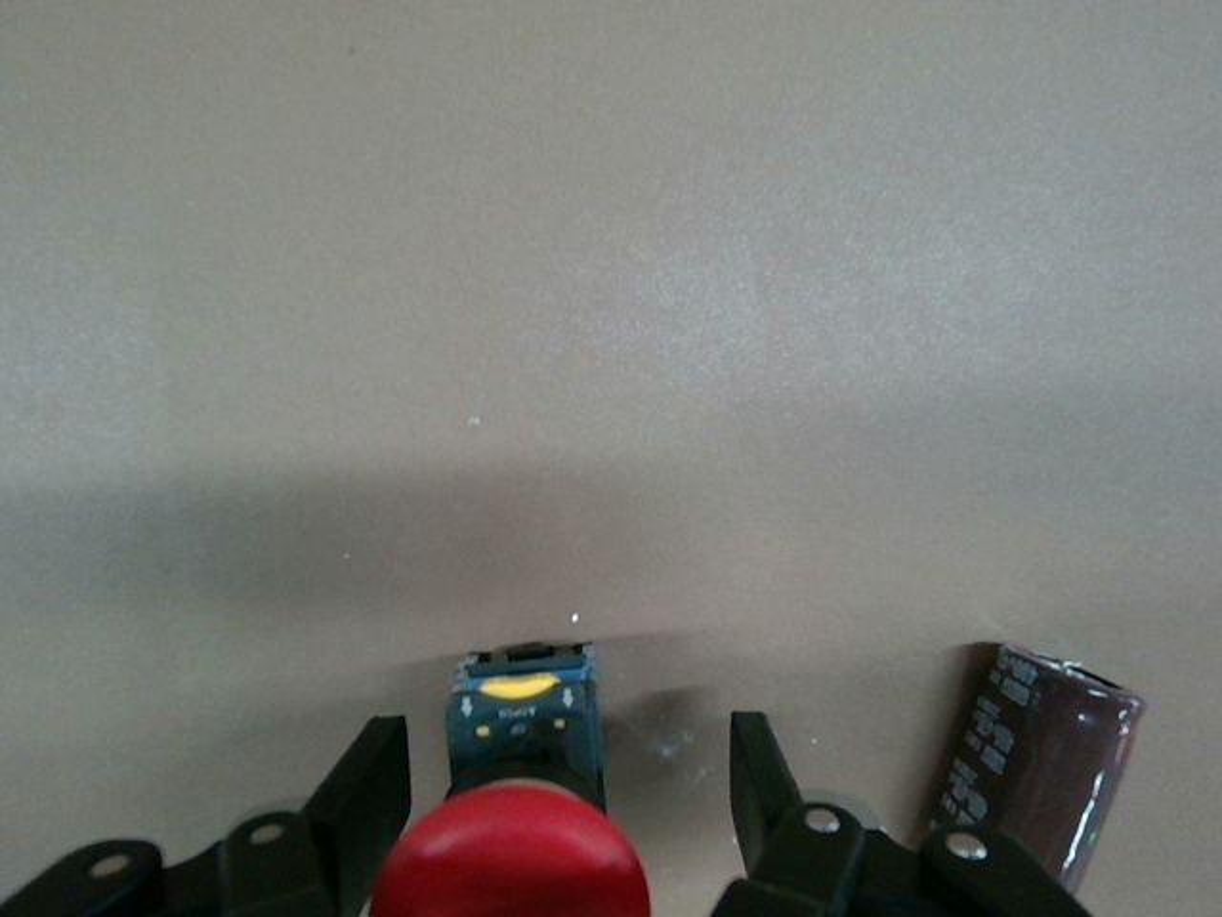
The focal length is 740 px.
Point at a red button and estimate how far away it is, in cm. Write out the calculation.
Pixel: (506, 849)
Edge pixels: (394, 850), (632, 850)
Apparent size = 632 - 394 = 238 px
Real size: about 3.4 cm
Depth = focal length * real size / apparent size = 740 * 3.4 / 238 = 10.6 cm
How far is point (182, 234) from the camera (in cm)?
15.9
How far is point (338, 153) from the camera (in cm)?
16.0
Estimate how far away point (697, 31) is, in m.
0.16
